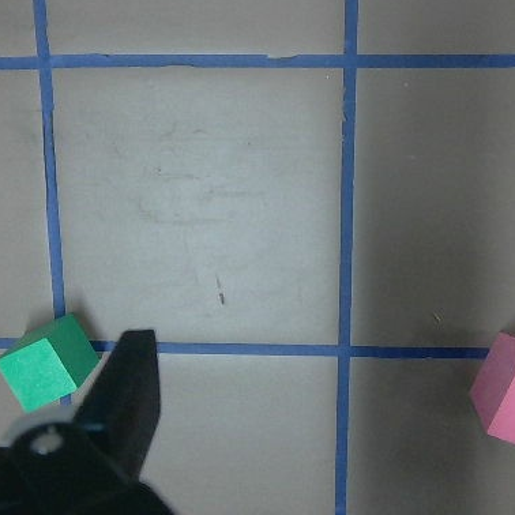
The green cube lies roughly 40.6 centimeters from the fingertips.
